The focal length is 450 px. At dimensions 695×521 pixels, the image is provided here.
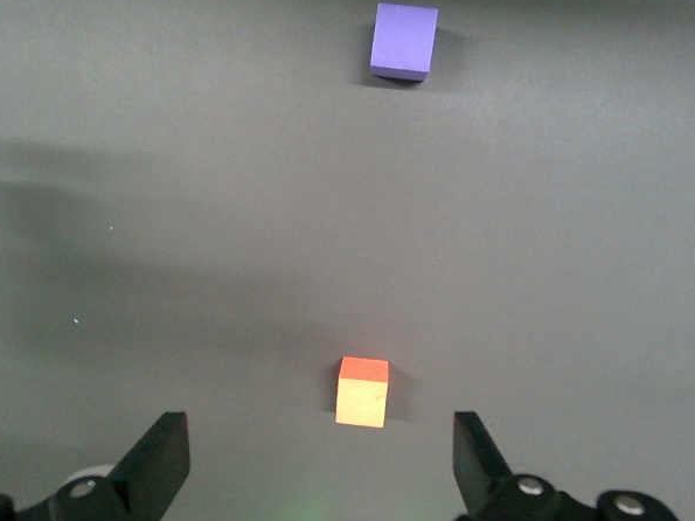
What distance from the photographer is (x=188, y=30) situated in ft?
1.743

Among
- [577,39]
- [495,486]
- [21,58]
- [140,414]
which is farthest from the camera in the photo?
[140,414]

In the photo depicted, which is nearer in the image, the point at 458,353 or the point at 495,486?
the point at 495,486

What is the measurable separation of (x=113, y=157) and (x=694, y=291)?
2.435 feet

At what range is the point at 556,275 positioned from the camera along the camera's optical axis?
562 millimetres

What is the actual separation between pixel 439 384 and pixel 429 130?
0.329 m

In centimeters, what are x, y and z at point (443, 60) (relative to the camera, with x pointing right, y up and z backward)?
(10.9, 22.9, -51.9)

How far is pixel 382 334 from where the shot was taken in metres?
0.595

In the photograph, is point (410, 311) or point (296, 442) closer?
point (410, 311)

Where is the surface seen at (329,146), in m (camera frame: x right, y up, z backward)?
(-0.021, 0.138, -0.549)

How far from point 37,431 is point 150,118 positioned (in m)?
0.503

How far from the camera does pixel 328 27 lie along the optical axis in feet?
1.705

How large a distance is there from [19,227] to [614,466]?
87.2 cm

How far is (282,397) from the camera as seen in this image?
2.054 feet

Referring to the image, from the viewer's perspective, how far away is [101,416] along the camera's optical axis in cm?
65.5

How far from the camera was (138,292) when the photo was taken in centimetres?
60.9

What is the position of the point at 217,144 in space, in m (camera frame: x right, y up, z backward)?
(-0.160, 0.144, -0.558)

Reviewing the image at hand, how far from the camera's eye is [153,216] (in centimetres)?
58.4

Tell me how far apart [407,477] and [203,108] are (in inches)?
22.29

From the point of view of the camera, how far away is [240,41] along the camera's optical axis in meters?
0.530

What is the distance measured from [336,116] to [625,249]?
0.384 meters

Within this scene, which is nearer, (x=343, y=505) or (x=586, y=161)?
(x=586, y=161)

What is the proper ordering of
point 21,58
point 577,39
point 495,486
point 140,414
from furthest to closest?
1. point 140,414
2. point 21,58
3. point 577,39
4. point 495,486
